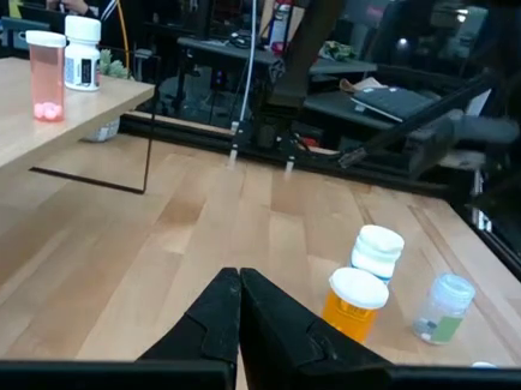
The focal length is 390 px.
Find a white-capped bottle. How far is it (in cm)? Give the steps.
Location: (377, 250)
Opposite edges: (356, 244), (397, 260)
Span in pixels = √((397 − 356)² + (260 − 244)²) = 44 px
Physical span ≈ 3.7 cm
Distance = focal length × physical span / span in pixels = 390 × 3.7 / 44 = 32.8 cm
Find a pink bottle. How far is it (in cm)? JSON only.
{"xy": [47, 42], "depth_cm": 30.3}
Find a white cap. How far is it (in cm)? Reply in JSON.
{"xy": [359, 287], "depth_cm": 31.9}
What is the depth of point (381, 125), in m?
0.874
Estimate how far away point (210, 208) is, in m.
0.565
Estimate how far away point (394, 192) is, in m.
0.742
